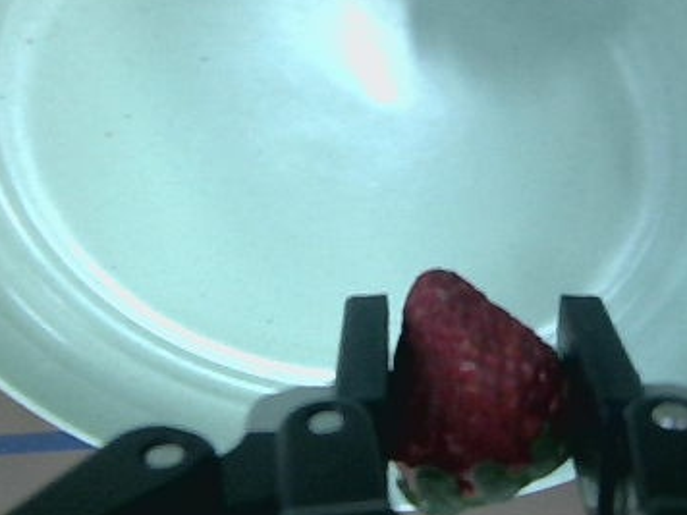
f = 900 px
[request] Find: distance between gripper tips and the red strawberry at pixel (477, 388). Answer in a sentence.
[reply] The gap between the jaw tips and the red strawberry at pixel (477, 388) is about 2.5 cm.
